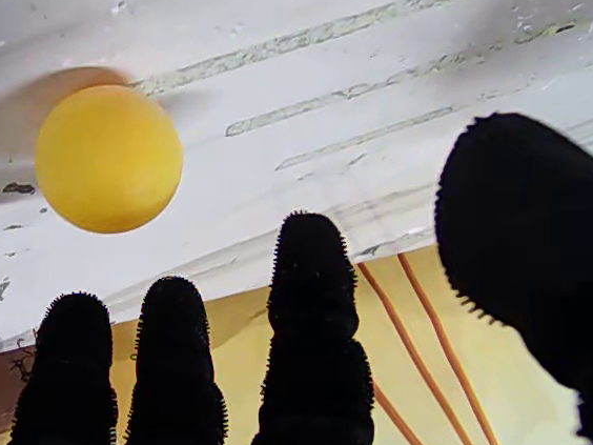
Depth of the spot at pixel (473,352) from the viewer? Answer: 0.671 m.
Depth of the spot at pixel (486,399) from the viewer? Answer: 0.645 m.
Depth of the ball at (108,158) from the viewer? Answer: 0.137 m.
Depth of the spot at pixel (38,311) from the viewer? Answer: 0.296 m.
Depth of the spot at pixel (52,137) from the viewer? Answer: 0.136 m.
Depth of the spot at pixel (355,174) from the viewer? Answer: 0.320 m.
